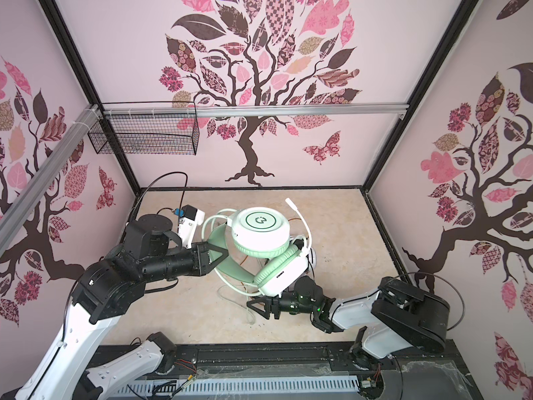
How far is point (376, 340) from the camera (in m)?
0.590
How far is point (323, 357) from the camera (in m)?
0.755
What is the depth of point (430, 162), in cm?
86.0
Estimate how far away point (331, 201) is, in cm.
118.7
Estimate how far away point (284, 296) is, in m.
0.729
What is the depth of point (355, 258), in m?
0.989
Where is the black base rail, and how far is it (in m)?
(278, 360), 0.770 m
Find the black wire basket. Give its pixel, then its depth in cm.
(180, 135), 82.5 cm
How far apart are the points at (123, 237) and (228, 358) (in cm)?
69.6
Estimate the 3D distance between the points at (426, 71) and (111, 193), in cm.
128.4
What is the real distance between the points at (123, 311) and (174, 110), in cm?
76.7
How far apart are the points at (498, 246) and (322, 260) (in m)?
0.505
